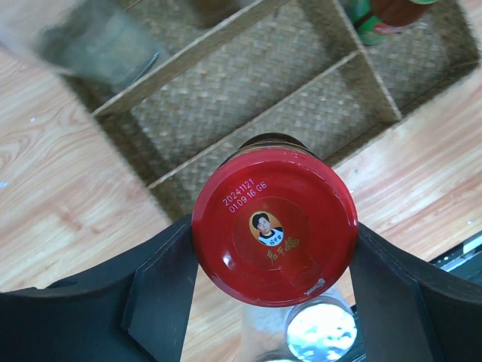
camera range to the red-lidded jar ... 4.9 in.
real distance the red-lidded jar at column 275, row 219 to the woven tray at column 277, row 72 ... 10.7 in.
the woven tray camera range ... 14.1 in.
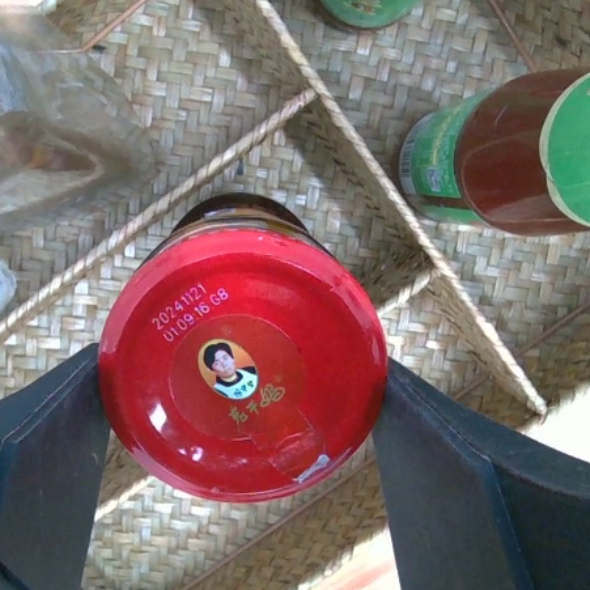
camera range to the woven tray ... 10.4 in.
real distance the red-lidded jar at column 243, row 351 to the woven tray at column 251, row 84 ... 7.1 in.
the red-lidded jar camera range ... 4.9 in.
